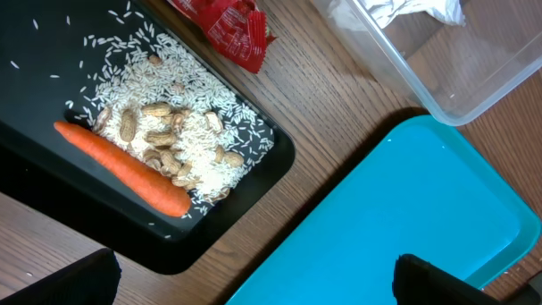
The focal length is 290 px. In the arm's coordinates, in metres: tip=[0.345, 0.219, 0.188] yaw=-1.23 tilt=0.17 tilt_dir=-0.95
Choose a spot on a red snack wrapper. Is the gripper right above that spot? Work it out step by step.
Red snack wrapper: at (231, 21)
Spot straight below the gripper: (223, 116)
Offset right in the picture ≈ 0.007 m
Offset up in the picture ≈ 0.078 m
Picture right, in the arm's axes = (cos(yaw), sin(yaw)) = (cos(-1.23), sin(-1.23)) = (0.334, -0.942)
Picture up, in the arm's axes = (-sin(yaw), cos(yaw)) = (0.942, 0.334)
Move = offset right × picture right + offset up × picture up = 0.007 × (0.334, -0.942) + 0.078 × (0.942, 0.334) = (0.076, 0.019) m
Goal = tip + move = (0.345, 0.219) + (0.076, 0.019) = (0.421, 0.238) m
Length of the move = √(0.076² + 0.019²) = 0.078 m
Lined up (within 0.02 m)? 0.078 ≥ 0.02, so no
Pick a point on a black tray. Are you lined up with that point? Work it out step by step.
Black tray: at (27, 162)
Spot straight below the gripper: (223, 116)
Offset right in the picture ≈ -0.177 m
Offset up in the picture ≈ -0.036 m
Picture right, in the arm's axes = (cos(yaw), sin(yaw)) = (cos(-1.23), sin(-1.23)) = (0.334, -0.942)
Picture up, in the arm's axes = (-sin(yaw), cos(yaw)) = (0.942, 0.334)
Move = offset right × picture right + offset up × picture up = -0.177 × (0.334, -0.942) + (-0.036) × (0.942, 0.334) = (-0.093, 0.155) m
Goal = tip + move = (0.345, 0.219) + (-0.093, 0.155) = (0.252, 0.374) m
Length of the move = √((-0.093)² + 0.155²) = 0.181 m
Lined up (within 0.02 m)? 0.181 ≥ 0.02, so no
